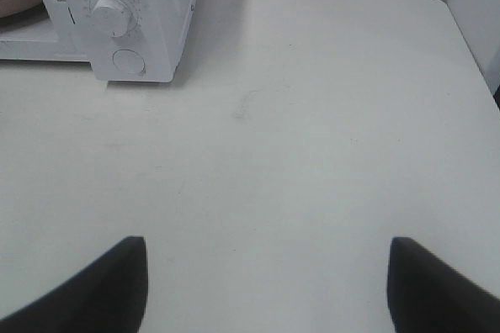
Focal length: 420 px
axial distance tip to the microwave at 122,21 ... 36 cm.
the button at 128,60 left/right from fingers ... Left: 16 cm.
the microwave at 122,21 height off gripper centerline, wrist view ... Up: 5 cm.
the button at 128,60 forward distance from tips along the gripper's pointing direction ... 40 cm.
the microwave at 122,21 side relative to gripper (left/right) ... Left.
